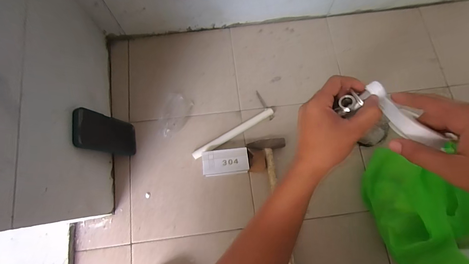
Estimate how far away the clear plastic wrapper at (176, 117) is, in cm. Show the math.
Opposite edges: (182, 94), (165, 137)
Actual size ≈ 11.9 cm
Apparent size = √((182 − 165)² + (137 − 94)²) = 46 px
Focal length ≈ 240 px
Depth = focal length × actual size ÷ apparent size = 240 × 11.9 ÷ 46 = 62.1 cm
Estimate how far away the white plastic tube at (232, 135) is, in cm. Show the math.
Opposite edges: (192, 156), (273, 109)
Actual size ≈ 24.2 cm
Apparent size = √((273 − 192)² + (156 − 109)²) = 94 px
Depth = focal length × actual size ÷ apparent size = 240 × 24.2 ÷ 94 = 61.8 cm
